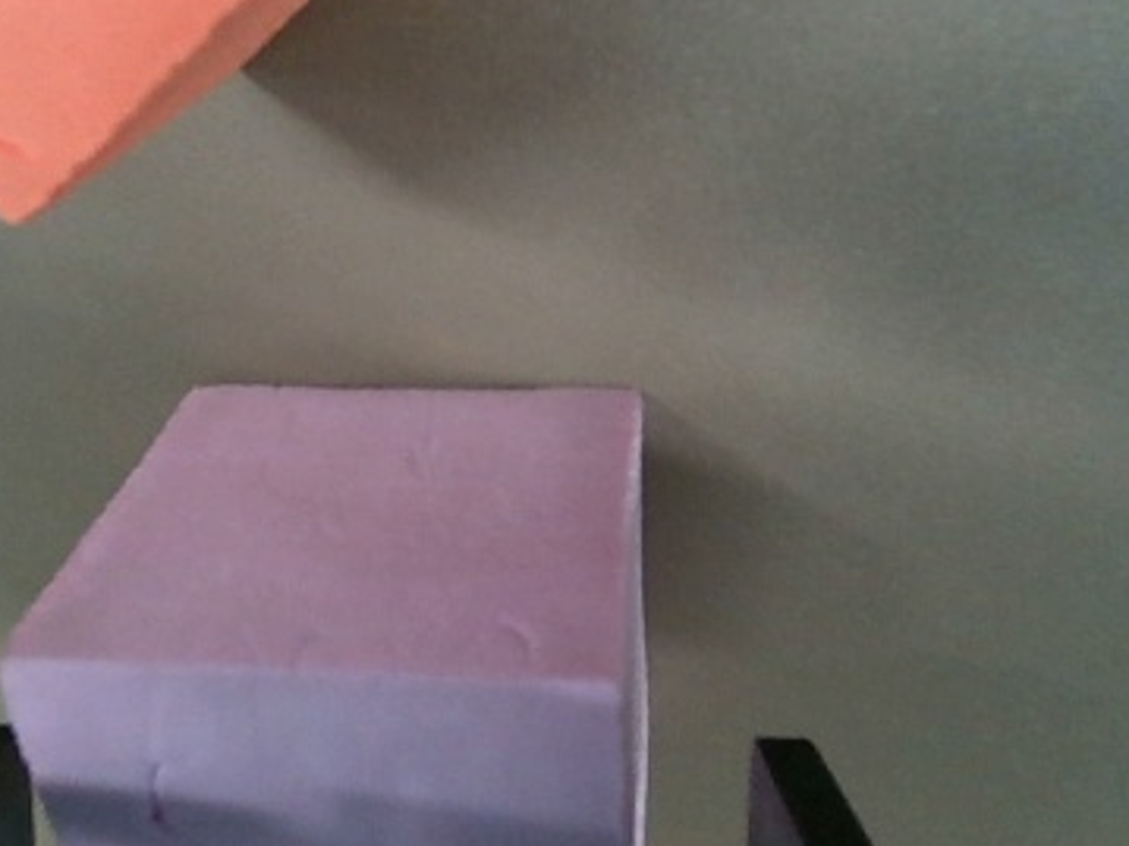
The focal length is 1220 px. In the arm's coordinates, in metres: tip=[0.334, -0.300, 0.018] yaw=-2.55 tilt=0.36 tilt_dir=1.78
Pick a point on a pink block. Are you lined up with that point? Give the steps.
Pink block: at (322, 690)
Where the gripper would land: (392, 795)
Error right in the picture ≈ 0.001 m
Error up in the picture ≈ 0.044 m
Picture right, in the arm's axes = (cos(yaw), sin(yaw)) = (cos(-2.55), sin(-2.55)) = (-0.830, -0.558)
Picture up, in the arm's axes = (-sin(yaw), cos(yaw)) = (0.558, -0.830)
Move = error right × picture right + error up × picture up = 0.001 × (-0.830, -0.558) + 0.044 × (0.558, -0.830) = (0.024, -0.037) m
Target = tip + move = (0.334, -0.300) + (0.024, -0.037) = (0.358, -0.337) m
Length of the move = √(0.024² + (-0.037)²) = 0.044 m
Lined up (within 0.02 m)? 0.044 ≥ 0.02, so no
